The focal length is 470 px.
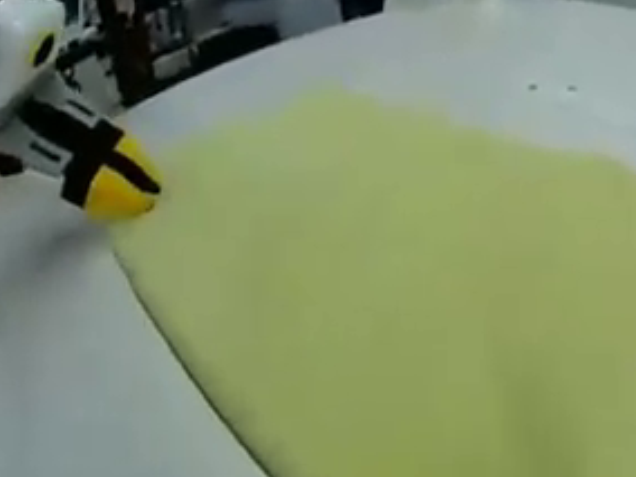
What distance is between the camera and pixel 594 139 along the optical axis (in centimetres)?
26.5

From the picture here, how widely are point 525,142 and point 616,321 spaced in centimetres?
16.2

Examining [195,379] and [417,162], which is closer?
[195,379]

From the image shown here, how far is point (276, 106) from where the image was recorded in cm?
43.7

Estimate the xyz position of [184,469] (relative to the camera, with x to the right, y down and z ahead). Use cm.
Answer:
(-5.2, 7.6, 15.0)

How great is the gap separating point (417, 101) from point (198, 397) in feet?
0.937

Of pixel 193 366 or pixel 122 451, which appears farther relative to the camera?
pixel 193 366

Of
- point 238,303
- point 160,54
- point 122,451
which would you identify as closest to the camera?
point 122,451

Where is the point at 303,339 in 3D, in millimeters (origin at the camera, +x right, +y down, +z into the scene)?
(-6, 38, 179)

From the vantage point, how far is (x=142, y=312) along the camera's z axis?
228 mm

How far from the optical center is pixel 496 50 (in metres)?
0.472

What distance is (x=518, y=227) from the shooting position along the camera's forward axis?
7.85 inches

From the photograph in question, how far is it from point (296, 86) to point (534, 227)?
343mm

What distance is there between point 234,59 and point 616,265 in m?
2.718

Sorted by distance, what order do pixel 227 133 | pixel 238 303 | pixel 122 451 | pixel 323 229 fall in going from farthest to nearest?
pixel 227 133 > pixel 323 229 > pixel 238 303 > pixel 122 451

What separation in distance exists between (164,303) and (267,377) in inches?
3.28

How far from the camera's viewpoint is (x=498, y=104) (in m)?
0.337

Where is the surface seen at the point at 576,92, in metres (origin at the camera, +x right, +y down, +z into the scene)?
(0.202, -0.127, 0.336)

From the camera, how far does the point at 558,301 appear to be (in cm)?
15.7

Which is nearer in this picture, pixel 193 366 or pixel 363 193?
pixel 193 366

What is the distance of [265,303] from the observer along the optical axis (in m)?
0.203

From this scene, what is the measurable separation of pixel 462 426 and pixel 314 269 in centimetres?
10.1

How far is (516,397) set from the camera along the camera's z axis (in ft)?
0.431
